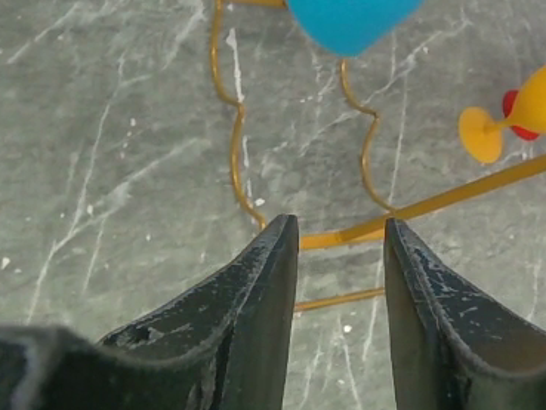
Query: Depth reading at the surface at (382,392) (centimetres)?
Result: 53.8cm
Query: Along the optical axis, what's the offset from the surface at (170,135) to the surface at (394,88) (centimetres)?
Result: 13.7cm
Query: The surface at (385,123) to the surface at (382,392), how far (centimetres)?
Result: 27.8cm
Query: the camera and the surface at (420,307) more than 4cm apart? Reply YES or NO.
Result: YES
Query: Between the surface at (394,88) and the surface at (462,240), what's the distance (centimetres)?
Result: 18.9cm
Query: I'm checking: the surface at (462,240) further than 40cm from the camera? Reply YES or NO.
Result: YES
